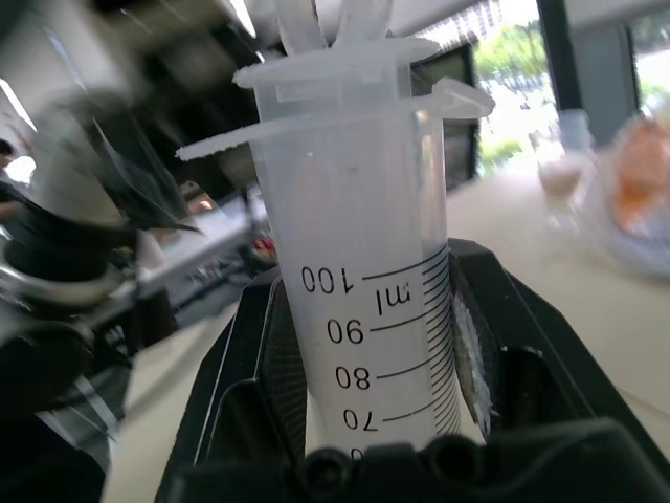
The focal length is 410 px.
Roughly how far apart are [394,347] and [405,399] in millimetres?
12

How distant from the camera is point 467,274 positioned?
0.245 ft

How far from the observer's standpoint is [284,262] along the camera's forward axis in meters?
0.078

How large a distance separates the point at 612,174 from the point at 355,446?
399mm

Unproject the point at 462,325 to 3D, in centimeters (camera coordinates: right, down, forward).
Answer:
(2.5, 1.4, 7.8)

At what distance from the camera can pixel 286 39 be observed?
0.234 feet

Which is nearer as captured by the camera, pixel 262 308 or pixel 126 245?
pixel 262 308

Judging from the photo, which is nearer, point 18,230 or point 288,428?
point 288,428

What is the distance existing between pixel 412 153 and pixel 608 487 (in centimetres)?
5.2

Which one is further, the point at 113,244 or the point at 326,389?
the point at 113,244

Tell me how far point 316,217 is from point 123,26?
101 mm

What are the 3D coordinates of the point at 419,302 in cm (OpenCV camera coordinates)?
(1.6, 0.9, 7.4)

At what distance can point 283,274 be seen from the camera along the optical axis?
0.261ft

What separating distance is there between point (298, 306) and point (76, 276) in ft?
0.667

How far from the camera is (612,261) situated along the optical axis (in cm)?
37.2

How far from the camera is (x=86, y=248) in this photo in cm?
22.5

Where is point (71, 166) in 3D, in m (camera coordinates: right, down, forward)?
(-0.119, -0.039, 0.189)

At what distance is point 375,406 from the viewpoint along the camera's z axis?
7.9 cm

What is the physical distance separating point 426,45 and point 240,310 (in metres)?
0.058

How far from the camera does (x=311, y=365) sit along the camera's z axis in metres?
0.082

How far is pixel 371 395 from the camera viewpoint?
0.078 meters

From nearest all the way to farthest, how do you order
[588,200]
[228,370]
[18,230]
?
[228,370]
[18,230]
[588,200]

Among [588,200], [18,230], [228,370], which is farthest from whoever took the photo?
[588,200]
